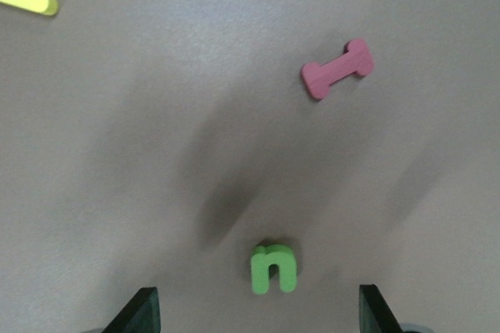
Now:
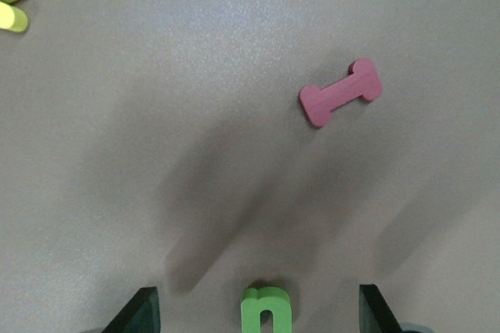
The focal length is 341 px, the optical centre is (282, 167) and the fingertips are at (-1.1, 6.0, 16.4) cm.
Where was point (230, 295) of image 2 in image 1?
[241, 253]
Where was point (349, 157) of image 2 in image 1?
[345, 127]
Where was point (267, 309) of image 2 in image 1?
[274, 263]
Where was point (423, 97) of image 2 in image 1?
[410, 73]
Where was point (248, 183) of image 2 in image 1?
[255, 154]
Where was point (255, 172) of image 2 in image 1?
[262, 142]
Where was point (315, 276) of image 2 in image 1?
[317, 234]
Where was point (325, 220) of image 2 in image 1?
[326, 186]
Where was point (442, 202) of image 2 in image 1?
[428, 166]
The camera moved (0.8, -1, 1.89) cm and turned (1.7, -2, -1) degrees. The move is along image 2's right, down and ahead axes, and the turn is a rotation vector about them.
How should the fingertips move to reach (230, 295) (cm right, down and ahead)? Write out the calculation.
Match in image 1: (241, 253)
Lens distortion: small
Corrected for the turn = (241, 253) rotated by (-1.7, 2, 1) degrees = (251, 263)
Parallax in y = 263 - 295 = -32 px
Pixels from centre = 263 - 167 = 96 px
Depth = (focal length * move down - pixels from centre * move ahead) / parallax = (341 * (-1) - 96 * 1.89) / (-32) = (-341 - 181.44) / (-32) = -522.44 / (-32) = 16.3 cm
Right of the camera = (x - centre x) * depth / focal length = (230 - 282) * 16.3 / 341 = -2.5 cm
Down from the camera = (y - centre y) * depth / focal length = (295 - 167) * 16.3 / 341 = 6.1 cm
From the fingertips = (right, down, depth) - fingertips = (-2.5, 6.1, 16.3) - (-1.1, 6.0, 16.4) = (-1.4, 0.1, -0.1) cm
Between the fingers? yes
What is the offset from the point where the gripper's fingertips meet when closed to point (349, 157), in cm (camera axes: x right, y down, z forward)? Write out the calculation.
Match in image 1: (345, 127)
Lens distortion: small
Corrected for the turn = (345, 127) rotated by (-1.7, 2, 1) degrees = (358, 138)
Parallax in y = 138 - 157 = -19 px
Pixels from centre = 138 - 167 = -29 px
Depth = (focal length * move down - pixels from centre * move ahead) / parallax = (341 * (-1) - (-29) * 1.89) / (-19) = (-341 - (-54.81)) / (-19) = -286.19 / (-19) = 15.1 cm
Right of the camera = (x - centre x) * depth / focal length = (349 - 282) * 15.1 / 341 = 3.0 cm
Down from the camera = (y - centre y) * depth / focal length = (157 - 167) * 15.1 / 341 = -0.4 cm
From the fingertips = (right, down, depth) - fingertips = (3.0, -0.4, 15.1) - (-1.1, 6.0, 16.4) = (4.1, -6.4, -1.3) cm
Between the fingers? no
